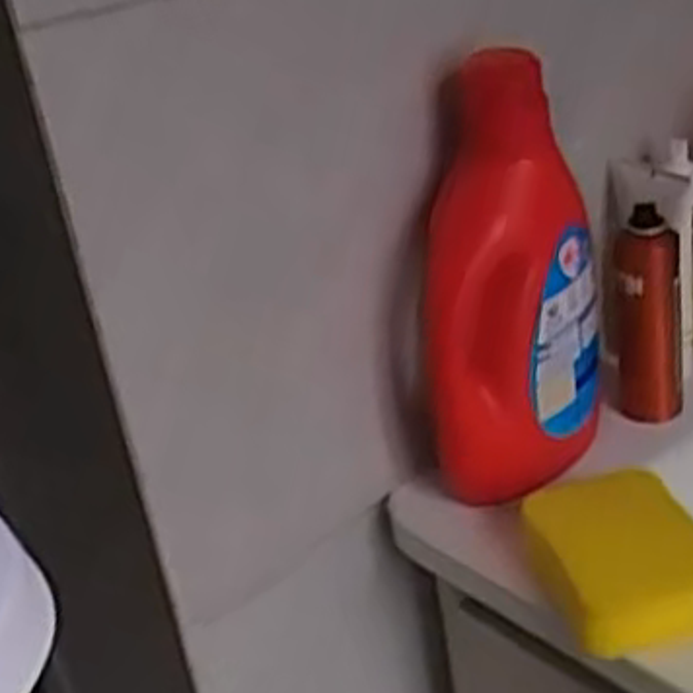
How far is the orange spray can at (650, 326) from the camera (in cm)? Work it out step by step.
Opposite edges: (643, 202), (647, 423)
Actual span ≈ 15.9 cm
Apparent span = sqrt((647 - 643)^2 + (423 - 202)^2) = 221 px
Focal length ≈ 1280 px
Distance = focal length * actual span / apparent span = 1280 * 15.9 / 221 = 92.1 cm
